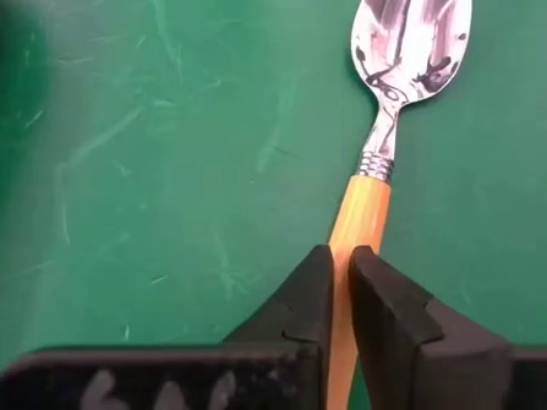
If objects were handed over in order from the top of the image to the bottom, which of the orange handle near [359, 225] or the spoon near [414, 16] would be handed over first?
The spoon
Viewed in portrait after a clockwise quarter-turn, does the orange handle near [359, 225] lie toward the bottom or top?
Bottom
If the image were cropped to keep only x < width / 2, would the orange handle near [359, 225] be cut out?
Yes
